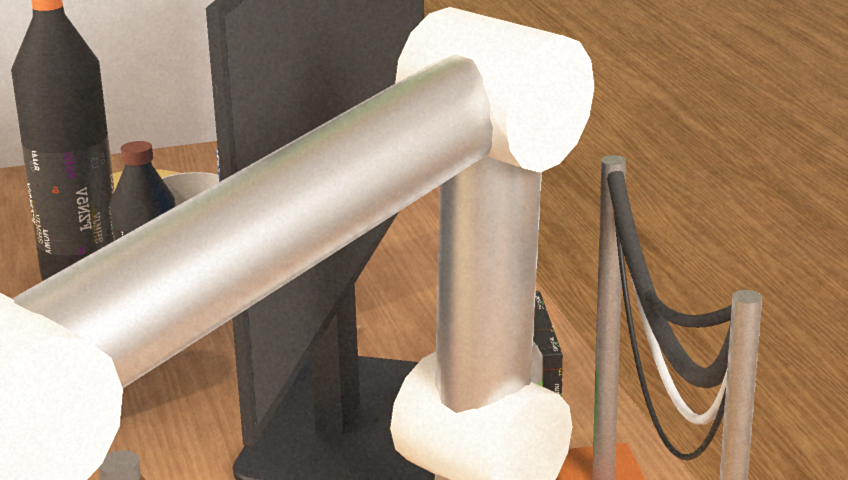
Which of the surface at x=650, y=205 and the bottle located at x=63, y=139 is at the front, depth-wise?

bottle located at x=63, y=139

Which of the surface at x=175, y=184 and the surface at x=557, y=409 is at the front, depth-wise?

surface at x=557, y=409

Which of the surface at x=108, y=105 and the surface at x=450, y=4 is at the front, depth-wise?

surface at x=108, y=105

